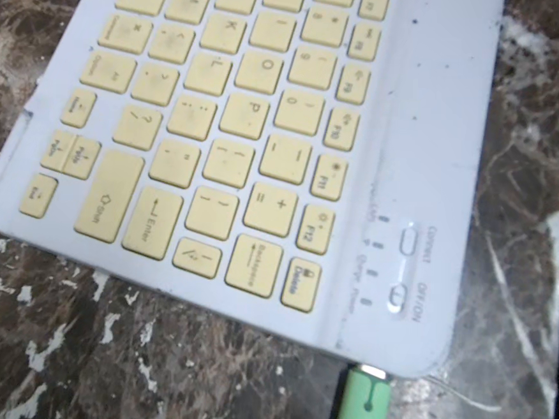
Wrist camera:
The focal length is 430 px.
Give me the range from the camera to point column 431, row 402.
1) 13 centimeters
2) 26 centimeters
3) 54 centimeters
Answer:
1
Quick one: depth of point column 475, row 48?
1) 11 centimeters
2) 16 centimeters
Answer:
2
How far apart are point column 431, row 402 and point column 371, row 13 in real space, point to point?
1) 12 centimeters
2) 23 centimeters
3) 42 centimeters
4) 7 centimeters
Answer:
1
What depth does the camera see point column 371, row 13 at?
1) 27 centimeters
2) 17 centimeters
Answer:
2
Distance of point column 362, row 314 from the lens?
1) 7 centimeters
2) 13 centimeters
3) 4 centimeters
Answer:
2
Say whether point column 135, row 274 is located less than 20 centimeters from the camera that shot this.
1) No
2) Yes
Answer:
2
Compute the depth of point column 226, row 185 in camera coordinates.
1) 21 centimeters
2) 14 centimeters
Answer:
2
